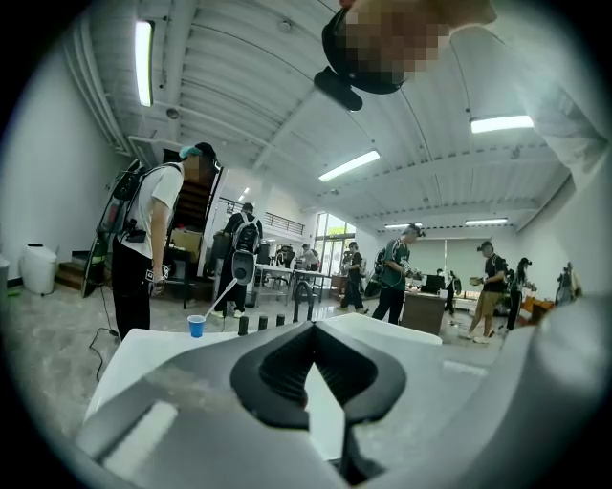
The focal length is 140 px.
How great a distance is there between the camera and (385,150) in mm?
1844

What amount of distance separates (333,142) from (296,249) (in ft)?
12.830

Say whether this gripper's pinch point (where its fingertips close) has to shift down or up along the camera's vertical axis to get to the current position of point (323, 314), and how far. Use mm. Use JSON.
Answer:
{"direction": "down", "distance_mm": 1303}

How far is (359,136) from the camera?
170.8cm

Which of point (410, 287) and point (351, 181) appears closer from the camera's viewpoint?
point (351, 181)

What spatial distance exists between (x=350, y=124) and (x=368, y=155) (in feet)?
1.599

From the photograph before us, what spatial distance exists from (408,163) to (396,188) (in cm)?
84.4

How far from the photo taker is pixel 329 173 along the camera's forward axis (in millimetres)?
2278

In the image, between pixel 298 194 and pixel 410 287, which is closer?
pixel 298 194

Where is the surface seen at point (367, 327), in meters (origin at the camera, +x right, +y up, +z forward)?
(0.447, -0.617, 0.988)

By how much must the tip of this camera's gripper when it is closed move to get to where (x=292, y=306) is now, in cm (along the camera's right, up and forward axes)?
(-38.2, -119.7, 281.3)

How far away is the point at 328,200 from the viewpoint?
353.2 centimetres

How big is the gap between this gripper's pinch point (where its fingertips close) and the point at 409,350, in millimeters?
916

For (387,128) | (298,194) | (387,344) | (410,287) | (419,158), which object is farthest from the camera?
(410,287)

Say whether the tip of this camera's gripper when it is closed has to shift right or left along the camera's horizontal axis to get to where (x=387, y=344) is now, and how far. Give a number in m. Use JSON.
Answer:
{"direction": "right", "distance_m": 0.474}

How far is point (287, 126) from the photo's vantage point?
5.154ft

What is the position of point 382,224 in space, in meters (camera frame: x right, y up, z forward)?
(2.371, 0.744, 4.414)

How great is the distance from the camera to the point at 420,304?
4.370ft

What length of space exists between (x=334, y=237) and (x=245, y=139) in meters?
3.852

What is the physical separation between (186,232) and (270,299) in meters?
2.183

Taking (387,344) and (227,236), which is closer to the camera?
(387,344)

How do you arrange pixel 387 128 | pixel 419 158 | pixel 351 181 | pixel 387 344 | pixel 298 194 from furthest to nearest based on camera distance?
pixel 298 194 → pixel 351 181 → pixel 419 158 → pixel 387 128 → pixel 387 344

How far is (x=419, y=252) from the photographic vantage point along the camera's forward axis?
4.124 m

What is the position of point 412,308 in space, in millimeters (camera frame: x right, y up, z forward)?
(1184, -699, 1382)

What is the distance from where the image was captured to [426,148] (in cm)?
153.5

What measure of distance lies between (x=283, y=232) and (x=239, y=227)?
3176 millimetres

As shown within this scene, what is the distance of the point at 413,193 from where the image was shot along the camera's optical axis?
2744 mm
